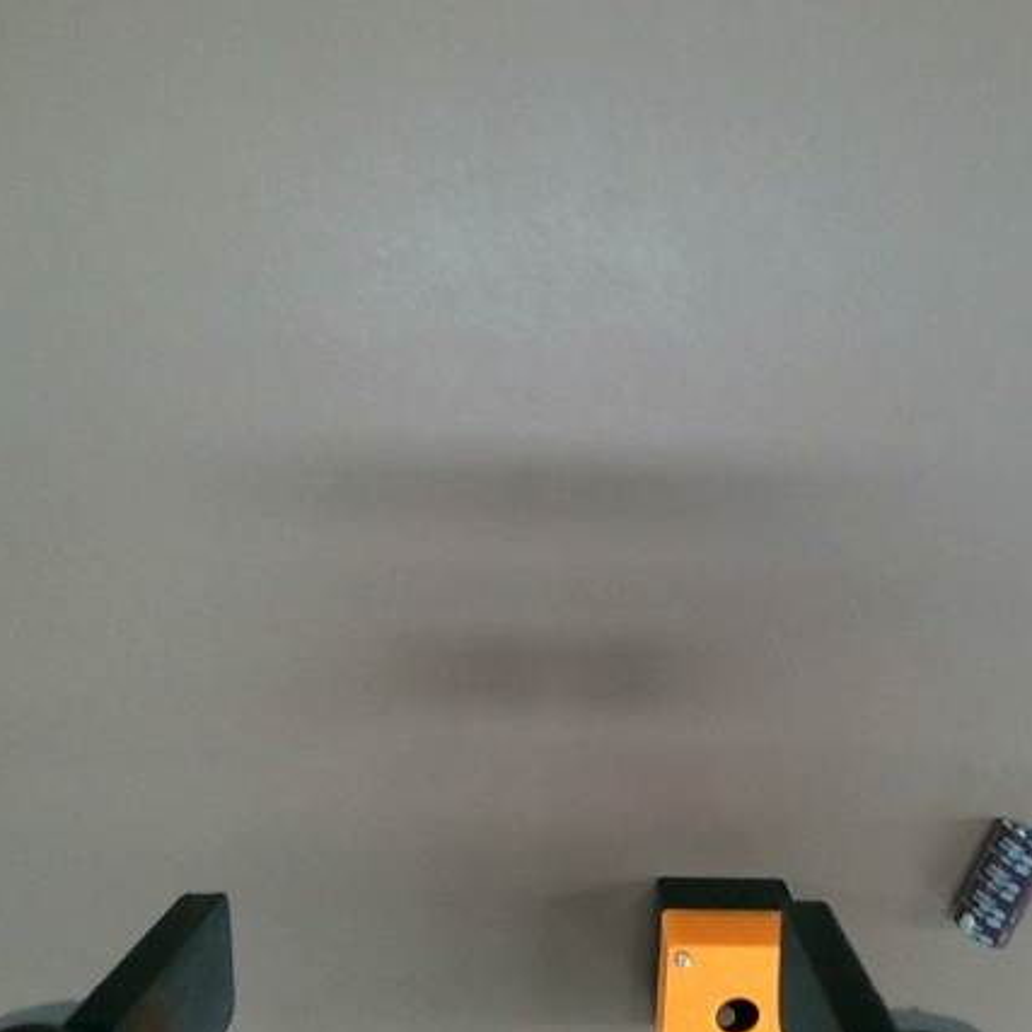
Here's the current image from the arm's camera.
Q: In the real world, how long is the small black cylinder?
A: about 6.5 cm
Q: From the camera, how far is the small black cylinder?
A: about 48.4 cm
